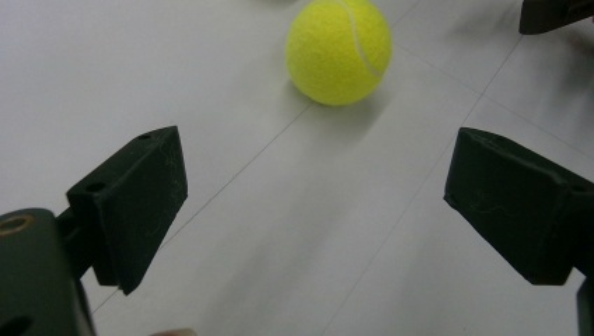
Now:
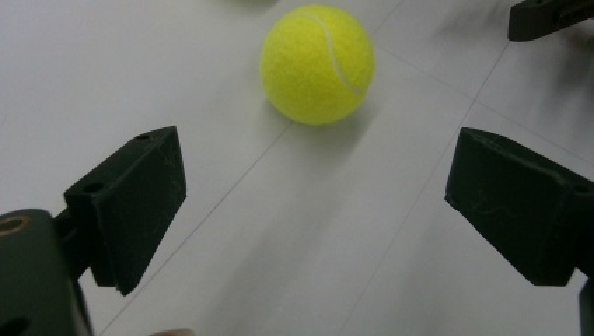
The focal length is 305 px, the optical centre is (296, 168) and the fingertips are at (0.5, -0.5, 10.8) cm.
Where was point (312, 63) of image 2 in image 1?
[336, 42]
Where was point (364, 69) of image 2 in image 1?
[383, 52]
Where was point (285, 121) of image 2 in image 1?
[305, 101]
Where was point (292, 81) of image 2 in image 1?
[316, 59]
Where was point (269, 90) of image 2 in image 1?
[294, 69]
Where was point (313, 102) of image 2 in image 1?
[334, 79]
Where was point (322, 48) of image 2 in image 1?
[346, 29]
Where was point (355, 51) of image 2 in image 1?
[375, 34]
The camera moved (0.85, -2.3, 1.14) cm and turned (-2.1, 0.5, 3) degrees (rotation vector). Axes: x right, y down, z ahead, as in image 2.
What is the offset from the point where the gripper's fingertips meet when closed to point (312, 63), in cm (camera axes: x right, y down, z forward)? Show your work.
In image 1: (336, 42)
Lens distortion: small
Corrected for the turn = (336, 42) rotated by (2.1, -0.5, -3) degrees = (327, 27)
Parallax in y = 27 - 63 = -36 px
Pixels from centre = 27 - 168 = -141 px
Depth = (focal length · move down - pixels from centre · move ahead) / parallax = (305 · (-2.3) - (-141) · 1.14) / (-36) = (-701.5 - (-160.74)) / (-36) = -540.76 / (-36) = 15.0 cm
Right of the camera = (x - centre x) · depth / focal length = (312 - 296) · 15.0 / 305 = 0.8 cm
Down from the camera = (y - centre y) · depth / focal length = (63 - 168) · 15.0 / 305 = -5.2 cm
Offset = (right, down, depth) - fingertips = (0.8, -5.2, 15.0) - (0.5, -0.5, 10.8) = (0.3, -4.7, 4.2) cm
Is that point where the fingertips would close? no
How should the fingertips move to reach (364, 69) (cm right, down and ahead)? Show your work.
In image 1: (383, 52)
Lens distortion: small
Corrected for the turn = (383, 52) rotated by (2.1, -0.5, -3) degrees = (375, 35)
Parallax in y = 35 - 69 = -34 px
Pixels from centre = 35 - 168 = -133 px
Depth = (focal length · move down - pixels from centre · move ahead) / parallax = (305 · (-2.3) - (-133) · 1.14) / (-34) = (-701.5 - (-151.62)) / (-34) = -549.88 / (-34) = 16.2 cm
Right of the camera = (x - centre x) · depth / focal length = (364 - 296) · 16.2 / 305 = 3.6 cm
Down from the camera = (y - centre y) · depth / focal length = (69 - 168) · 16.2 / 305 = -5.3 cm
Offset = (right, down, depth) - fingertips = (3.6, -5.3, 16.2) - (0.5, -0.5, 10.8) = (3.1, -4.8, 5.4) cm
Is that point where the fingertips would close? no
